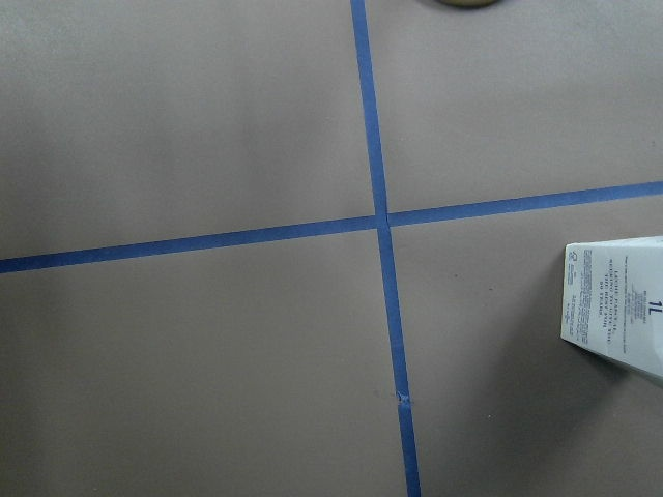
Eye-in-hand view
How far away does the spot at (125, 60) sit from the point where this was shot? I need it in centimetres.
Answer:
about 34.7 cm
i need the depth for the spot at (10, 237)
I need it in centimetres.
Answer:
about 35.1 cm
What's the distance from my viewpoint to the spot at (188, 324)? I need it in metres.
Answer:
about 0.353 m
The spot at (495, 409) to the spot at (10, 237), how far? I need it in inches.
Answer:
about 14.9 in
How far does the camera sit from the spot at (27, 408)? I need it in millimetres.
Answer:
about 353 mm
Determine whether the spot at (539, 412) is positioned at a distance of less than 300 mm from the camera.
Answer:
no
